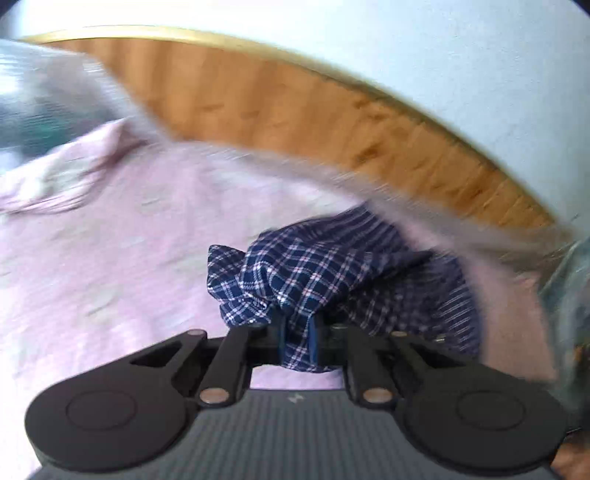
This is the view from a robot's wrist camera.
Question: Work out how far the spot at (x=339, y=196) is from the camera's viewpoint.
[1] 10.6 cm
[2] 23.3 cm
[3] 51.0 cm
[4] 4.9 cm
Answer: 3

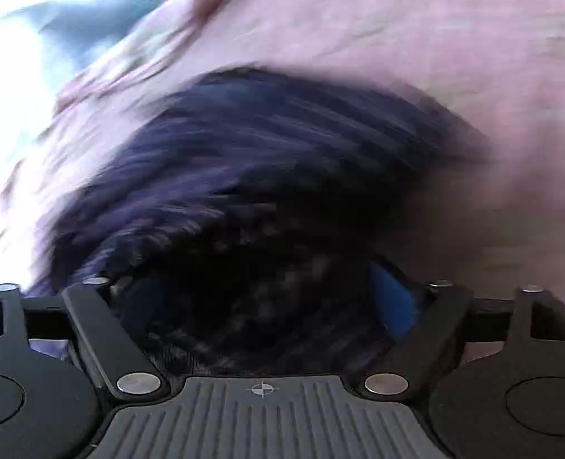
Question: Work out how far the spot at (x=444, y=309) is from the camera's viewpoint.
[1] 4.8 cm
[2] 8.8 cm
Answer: 2

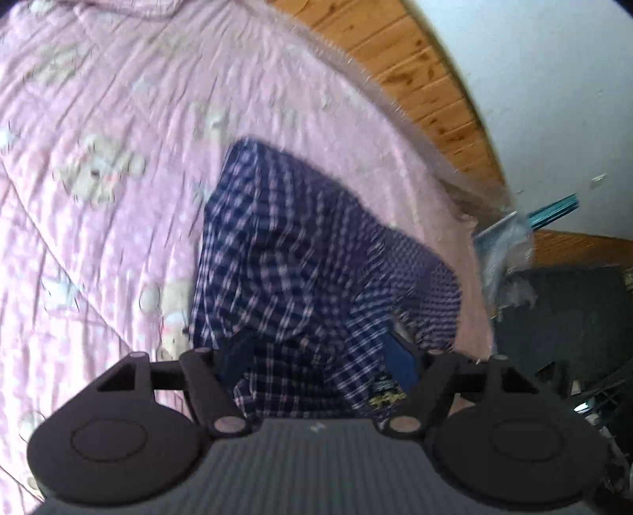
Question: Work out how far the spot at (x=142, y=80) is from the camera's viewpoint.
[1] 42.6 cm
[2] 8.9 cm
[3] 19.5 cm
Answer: 3

